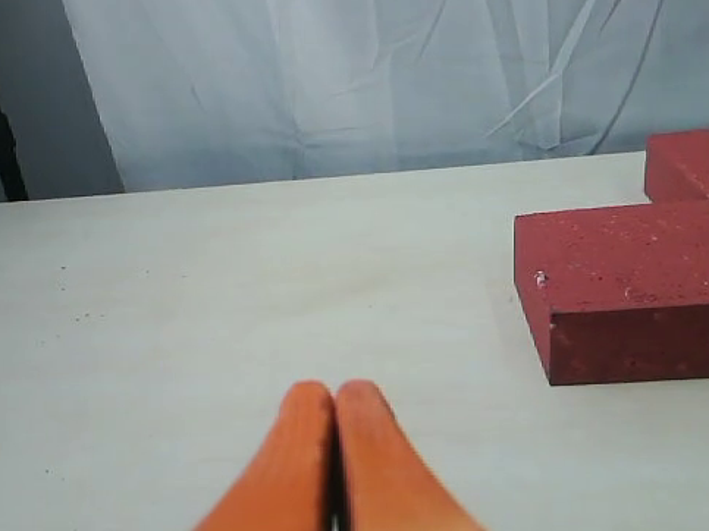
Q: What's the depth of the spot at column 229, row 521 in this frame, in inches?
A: 3.0 in
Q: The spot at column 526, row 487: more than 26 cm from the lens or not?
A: yes
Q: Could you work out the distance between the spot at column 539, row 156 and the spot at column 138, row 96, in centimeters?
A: 41.7 cm
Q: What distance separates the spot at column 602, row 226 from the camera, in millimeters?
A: 461 mm
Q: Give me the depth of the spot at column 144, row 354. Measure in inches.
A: 19.0 in
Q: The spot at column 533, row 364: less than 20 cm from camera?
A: no
